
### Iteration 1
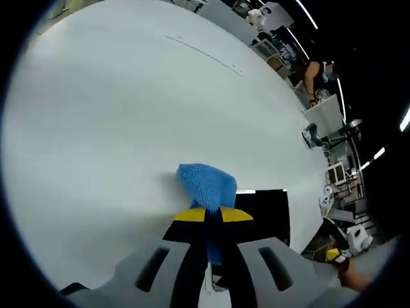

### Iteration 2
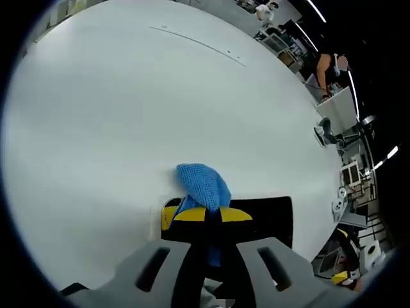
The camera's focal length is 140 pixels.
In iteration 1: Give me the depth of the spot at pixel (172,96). About 8.0 in from the camera.
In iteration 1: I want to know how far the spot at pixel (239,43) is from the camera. 27.2 in, roughly.

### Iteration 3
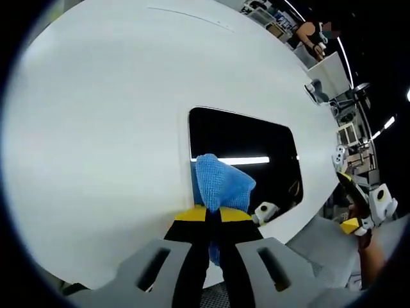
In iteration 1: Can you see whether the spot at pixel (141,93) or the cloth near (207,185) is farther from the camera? Farther: the spot at pixel (141,93)
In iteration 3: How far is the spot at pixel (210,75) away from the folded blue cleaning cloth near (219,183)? Somewhere around 6.7 in.
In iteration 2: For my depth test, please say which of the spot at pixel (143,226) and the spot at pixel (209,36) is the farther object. The spot at pixel (209,36) lies farther out.
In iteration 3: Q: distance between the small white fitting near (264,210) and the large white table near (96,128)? The distance is about 9.4 in.
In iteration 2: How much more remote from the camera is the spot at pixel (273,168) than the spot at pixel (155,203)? 4.1 in more distance.
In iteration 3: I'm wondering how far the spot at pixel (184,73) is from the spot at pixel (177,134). Roughly 4.0 in.
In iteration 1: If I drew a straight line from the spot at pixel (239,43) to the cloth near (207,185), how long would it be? About 38.2 in.
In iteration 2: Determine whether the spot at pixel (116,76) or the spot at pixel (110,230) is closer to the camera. The spot at pixel (110,230), I think.
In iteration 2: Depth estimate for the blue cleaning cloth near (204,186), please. I'd estimate 4.7 in.
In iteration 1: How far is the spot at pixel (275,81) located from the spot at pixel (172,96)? About 32.4 in.
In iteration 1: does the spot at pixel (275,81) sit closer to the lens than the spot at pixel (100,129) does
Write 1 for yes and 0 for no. 0
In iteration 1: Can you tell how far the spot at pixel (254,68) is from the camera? It's about 21.7 in away.
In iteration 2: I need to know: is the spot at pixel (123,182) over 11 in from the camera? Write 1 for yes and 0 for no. 0
